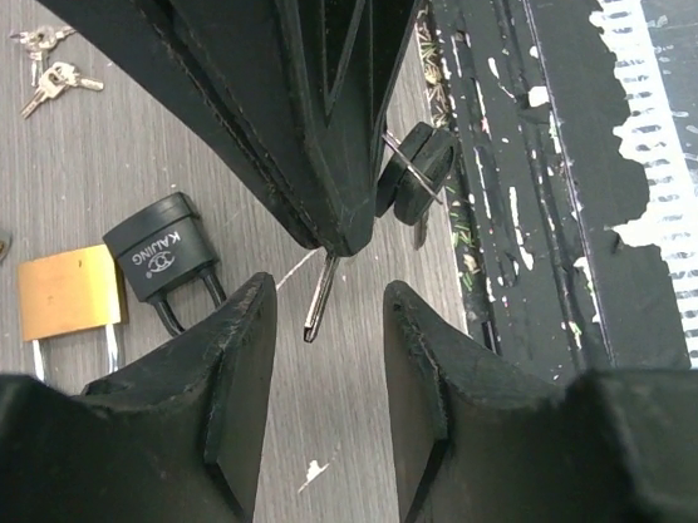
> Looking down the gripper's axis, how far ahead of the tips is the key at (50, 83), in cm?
about 23.6 cm
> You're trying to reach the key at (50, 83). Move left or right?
left
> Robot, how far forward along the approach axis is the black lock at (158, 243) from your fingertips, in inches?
about 4.6 in
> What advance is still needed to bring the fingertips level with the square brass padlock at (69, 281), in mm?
about 106 mm
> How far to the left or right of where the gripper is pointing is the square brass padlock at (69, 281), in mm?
161 mm to the left
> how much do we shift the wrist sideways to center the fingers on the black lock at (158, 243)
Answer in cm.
10.1 cm to the left
